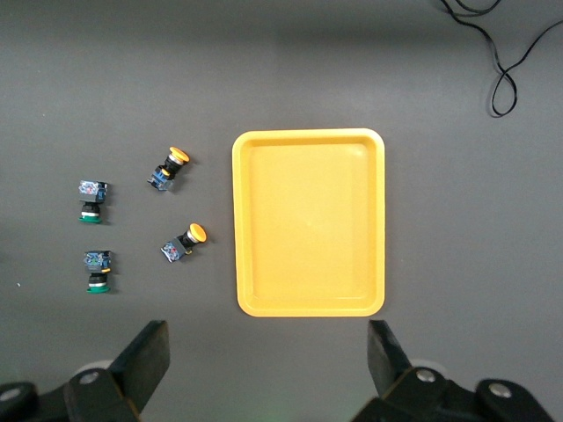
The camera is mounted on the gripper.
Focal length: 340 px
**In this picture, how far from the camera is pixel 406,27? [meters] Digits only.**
0.591

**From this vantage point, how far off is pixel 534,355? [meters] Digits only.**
0.623

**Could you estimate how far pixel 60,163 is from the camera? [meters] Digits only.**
0.653

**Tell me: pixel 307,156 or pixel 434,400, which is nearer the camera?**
pixel 434,400

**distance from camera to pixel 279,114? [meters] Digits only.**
0.618

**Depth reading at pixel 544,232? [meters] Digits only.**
0.604

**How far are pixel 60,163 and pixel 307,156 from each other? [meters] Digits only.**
0.477

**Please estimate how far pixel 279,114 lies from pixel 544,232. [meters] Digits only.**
0.520

